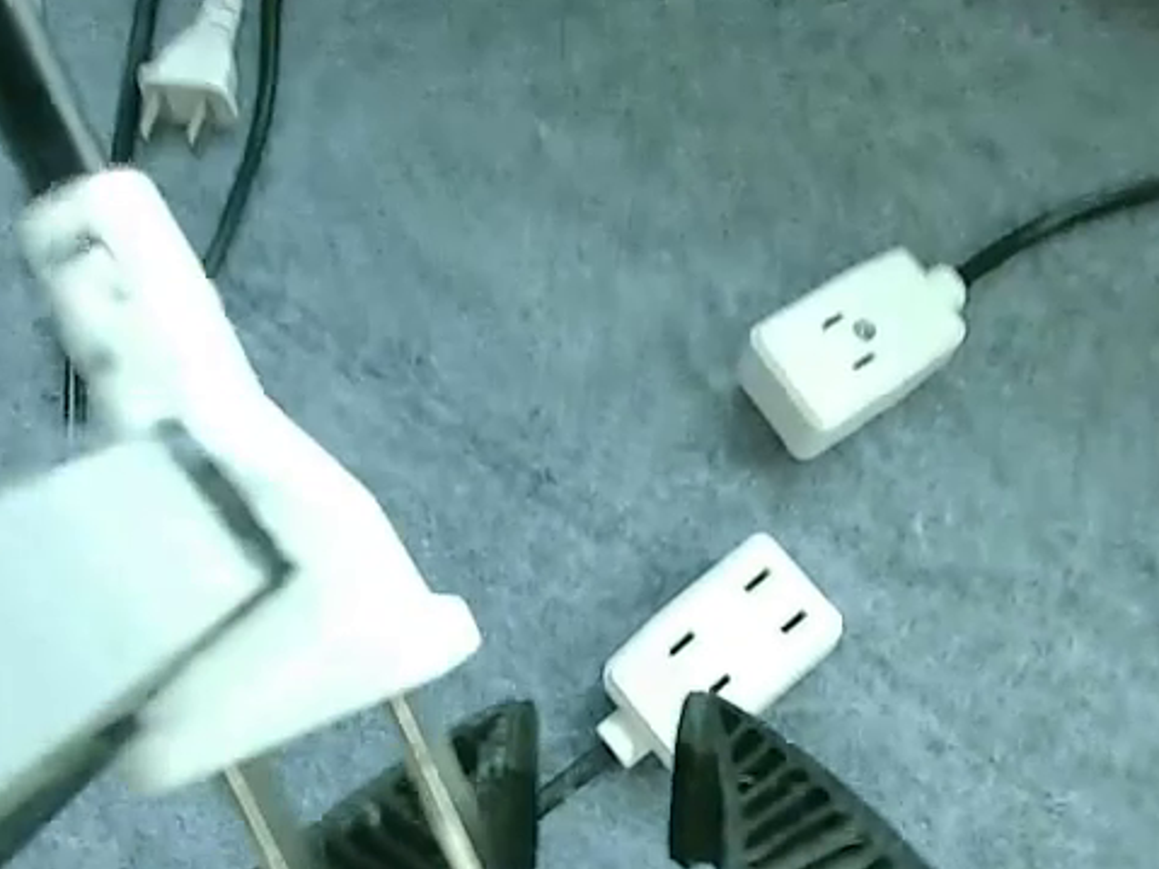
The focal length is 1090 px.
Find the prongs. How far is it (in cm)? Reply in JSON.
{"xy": [441, 797], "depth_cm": 9.6}
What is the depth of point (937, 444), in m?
0.259
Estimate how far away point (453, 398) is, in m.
0.256
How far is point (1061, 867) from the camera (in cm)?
24.2
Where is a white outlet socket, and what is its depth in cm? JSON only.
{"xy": [727, 637], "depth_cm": 22.8}
